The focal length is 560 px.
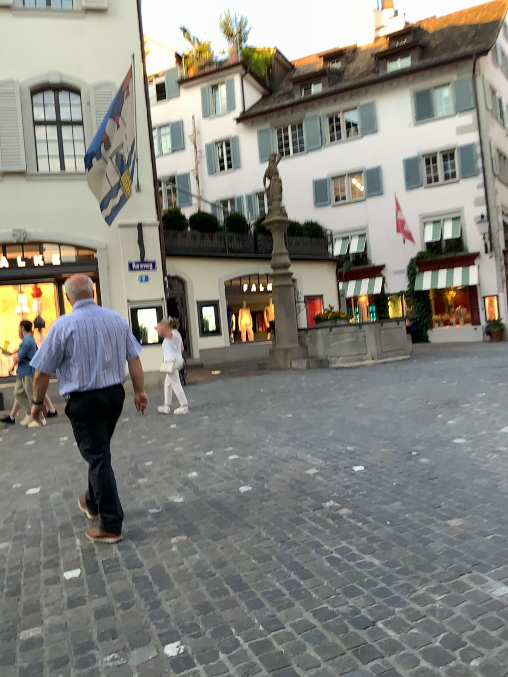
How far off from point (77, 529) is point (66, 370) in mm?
1149

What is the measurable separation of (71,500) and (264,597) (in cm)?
234

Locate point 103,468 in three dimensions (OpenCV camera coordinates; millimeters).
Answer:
(-942, 863, 3549)

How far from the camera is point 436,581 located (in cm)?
268

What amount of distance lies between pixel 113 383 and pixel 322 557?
1637 millimetres

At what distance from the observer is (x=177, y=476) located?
4805mm

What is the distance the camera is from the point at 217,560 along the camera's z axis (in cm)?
310

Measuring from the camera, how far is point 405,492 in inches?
155

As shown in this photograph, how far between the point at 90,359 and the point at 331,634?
82.2 inches

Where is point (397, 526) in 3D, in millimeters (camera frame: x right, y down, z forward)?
(857, 1161, 3352)

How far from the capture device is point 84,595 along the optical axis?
2857 millimetres

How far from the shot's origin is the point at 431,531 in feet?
10.6

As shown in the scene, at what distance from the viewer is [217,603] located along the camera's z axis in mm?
2670

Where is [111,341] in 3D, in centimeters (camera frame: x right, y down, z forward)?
(-90, 6, 358)

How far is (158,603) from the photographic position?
2.72 metres

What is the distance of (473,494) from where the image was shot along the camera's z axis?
12.4ft
